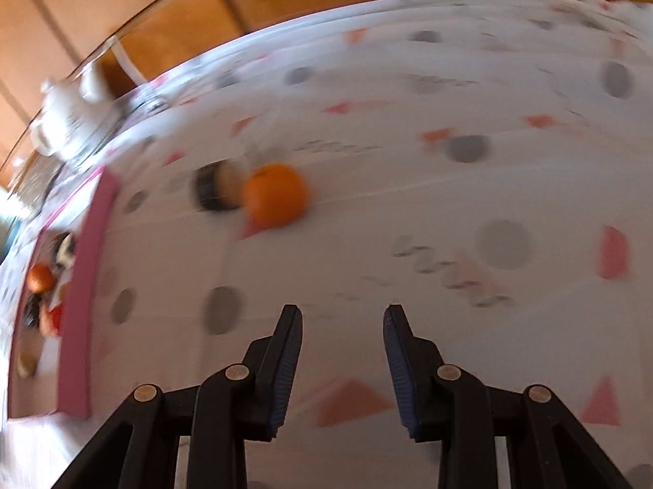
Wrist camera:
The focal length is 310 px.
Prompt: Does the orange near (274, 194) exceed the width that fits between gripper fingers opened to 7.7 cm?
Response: no

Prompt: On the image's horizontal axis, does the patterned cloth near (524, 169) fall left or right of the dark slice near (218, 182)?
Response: right

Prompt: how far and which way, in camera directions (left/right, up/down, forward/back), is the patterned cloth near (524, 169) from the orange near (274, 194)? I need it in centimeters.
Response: right 15.2, then up 1.7, then back 1.2

